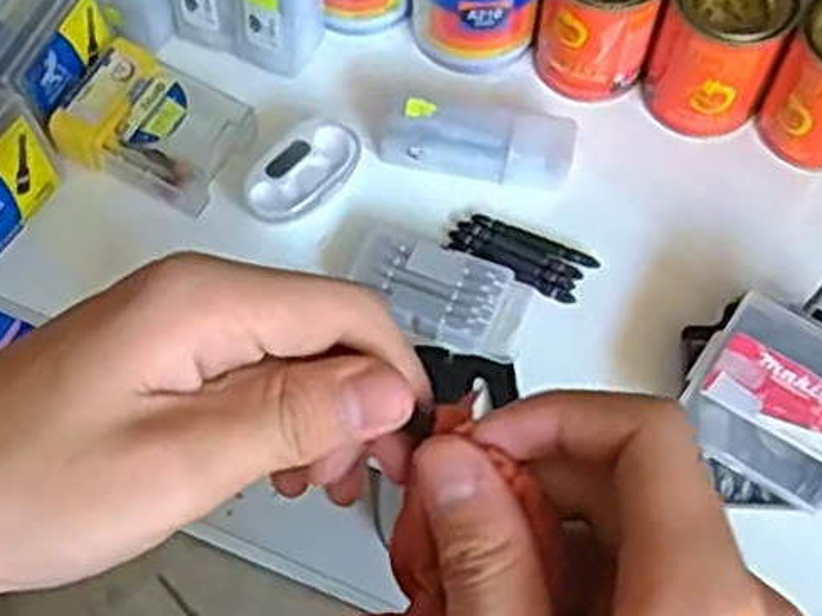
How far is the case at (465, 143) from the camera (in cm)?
51.1
